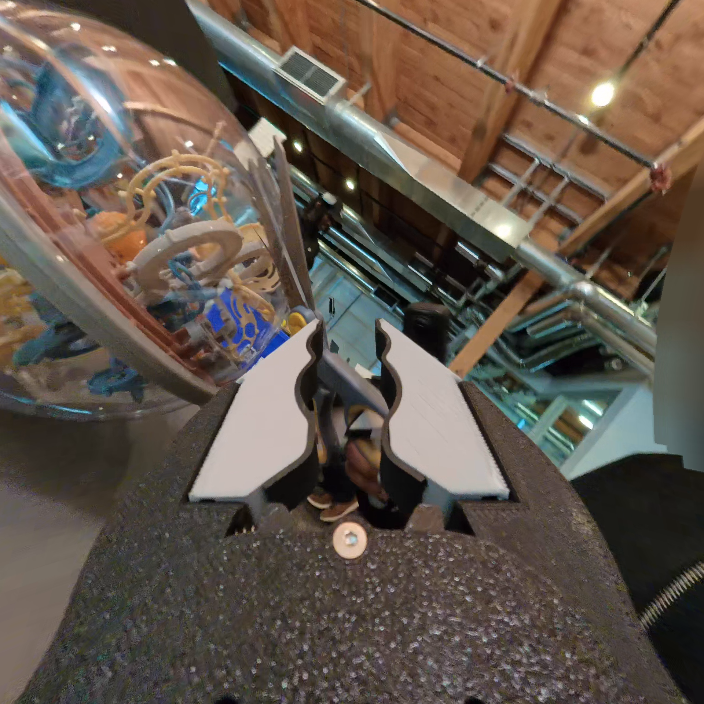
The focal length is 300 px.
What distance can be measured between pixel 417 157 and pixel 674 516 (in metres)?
3.239

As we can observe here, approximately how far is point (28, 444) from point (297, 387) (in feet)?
0.532

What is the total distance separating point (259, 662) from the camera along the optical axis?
0.039 m

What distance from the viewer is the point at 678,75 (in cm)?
174.4

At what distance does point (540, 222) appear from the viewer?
10.193 feet

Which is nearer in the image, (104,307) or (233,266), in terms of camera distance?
(104,307)

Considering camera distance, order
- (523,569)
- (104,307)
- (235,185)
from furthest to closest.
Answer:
(235,185), (104,307), (523,569)

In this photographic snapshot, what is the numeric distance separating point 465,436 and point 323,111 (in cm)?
365.4

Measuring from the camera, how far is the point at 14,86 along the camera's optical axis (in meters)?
0.094

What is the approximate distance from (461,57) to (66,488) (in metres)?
2.822

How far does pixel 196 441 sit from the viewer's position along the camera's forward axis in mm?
74

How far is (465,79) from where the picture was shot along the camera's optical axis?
2.577 metres

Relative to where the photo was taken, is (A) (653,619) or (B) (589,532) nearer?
(B) (589,532)

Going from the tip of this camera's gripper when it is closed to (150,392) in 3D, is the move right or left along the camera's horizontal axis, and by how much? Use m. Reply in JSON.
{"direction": "left", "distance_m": 0.103}

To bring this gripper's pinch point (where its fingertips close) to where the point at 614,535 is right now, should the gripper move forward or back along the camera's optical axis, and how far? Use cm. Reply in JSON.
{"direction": "forward", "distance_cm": 6.6}

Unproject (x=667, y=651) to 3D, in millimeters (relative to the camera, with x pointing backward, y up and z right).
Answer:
(-156, -159, 167)

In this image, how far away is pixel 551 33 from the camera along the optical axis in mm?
1974

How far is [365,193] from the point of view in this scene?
4589mm

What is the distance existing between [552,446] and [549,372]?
3.661 ft

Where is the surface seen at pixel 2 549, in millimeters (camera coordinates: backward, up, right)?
(-110, -73, -130)

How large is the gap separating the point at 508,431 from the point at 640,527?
24.0cm

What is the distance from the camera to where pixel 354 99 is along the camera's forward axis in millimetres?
2837

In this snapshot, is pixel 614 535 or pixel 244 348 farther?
pixel 614 535

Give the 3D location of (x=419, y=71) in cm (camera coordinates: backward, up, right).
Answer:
(-280.5, 266.5, 63.9)

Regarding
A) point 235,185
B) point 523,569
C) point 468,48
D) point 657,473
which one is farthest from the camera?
point 468,48

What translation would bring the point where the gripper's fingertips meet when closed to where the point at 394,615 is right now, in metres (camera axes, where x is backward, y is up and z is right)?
(0.109, -0.053, 0.006)

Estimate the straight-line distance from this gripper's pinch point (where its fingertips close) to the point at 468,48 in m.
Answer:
3.432
